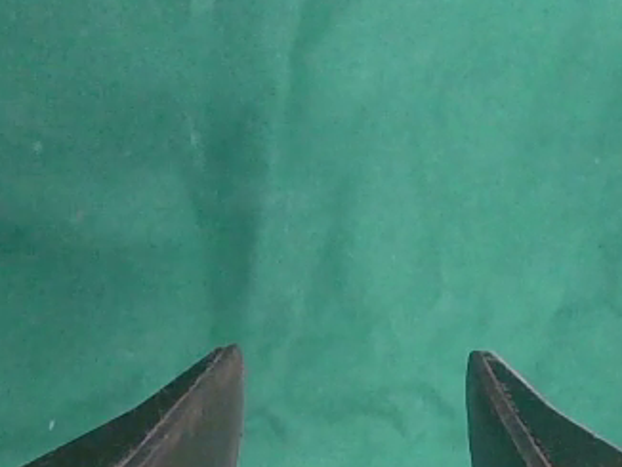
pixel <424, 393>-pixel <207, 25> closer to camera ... pixel <207, 25>
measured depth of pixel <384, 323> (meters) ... 0.229
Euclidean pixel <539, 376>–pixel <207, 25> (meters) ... 0.176
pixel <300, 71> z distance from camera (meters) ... 0.192
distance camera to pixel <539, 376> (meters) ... 0.272
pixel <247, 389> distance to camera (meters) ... 0.212
